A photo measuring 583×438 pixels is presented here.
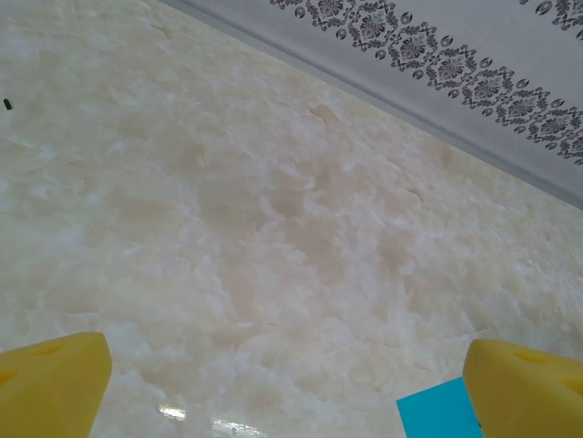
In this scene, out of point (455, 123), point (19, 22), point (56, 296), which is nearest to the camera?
point (56, 296)

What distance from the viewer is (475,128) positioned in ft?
1.756

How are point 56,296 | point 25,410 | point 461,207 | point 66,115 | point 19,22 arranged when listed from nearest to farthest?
point 25,410, point 56,296, point 66,115, point 19,22, point 461,207

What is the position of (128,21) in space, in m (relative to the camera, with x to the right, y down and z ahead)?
(-0.181, -0.231, 0.409)

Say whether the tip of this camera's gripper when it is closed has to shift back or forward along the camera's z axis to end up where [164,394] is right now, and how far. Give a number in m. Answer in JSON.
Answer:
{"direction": "forward", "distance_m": 0.185}

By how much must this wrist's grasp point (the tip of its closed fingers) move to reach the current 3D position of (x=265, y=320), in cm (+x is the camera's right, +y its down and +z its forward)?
(-1.9, 5.6, 23.5)

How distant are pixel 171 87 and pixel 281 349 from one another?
298 mm

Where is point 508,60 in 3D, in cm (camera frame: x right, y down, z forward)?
(28.1, -20.3, 44.6)

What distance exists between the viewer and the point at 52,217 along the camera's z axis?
30.2 cm

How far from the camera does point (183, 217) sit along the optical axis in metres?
0.338

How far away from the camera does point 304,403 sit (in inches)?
12.25

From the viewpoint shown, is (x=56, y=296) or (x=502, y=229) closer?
(x=56, y=296)

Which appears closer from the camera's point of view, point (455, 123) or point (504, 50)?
point (504, 50)

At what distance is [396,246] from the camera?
0.410m

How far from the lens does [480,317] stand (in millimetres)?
412

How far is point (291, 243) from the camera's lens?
367mm

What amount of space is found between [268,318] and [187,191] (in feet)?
0.472

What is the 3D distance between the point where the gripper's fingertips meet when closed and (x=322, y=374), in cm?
25.7

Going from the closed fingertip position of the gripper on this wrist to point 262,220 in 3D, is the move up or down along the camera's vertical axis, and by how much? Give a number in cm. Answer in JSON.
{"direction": "up", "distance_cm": 3.6}

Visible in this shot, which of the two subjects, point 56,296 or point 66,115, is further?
point 66,115

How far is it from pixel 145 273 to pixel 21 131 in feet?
0.559

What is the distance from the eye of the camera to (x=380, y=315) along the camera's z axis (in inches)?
14.55

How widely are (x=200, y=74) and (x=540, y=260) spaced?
1.660 feet

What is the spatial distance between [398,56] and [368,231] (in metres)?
0.246

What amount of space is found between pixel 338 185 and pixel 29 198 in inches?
11.90

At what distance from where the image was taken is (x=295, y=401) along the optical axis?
30.9 cm

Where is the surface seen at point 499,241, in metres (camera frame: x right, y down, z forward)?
(0.284, 0.026, 0.472)
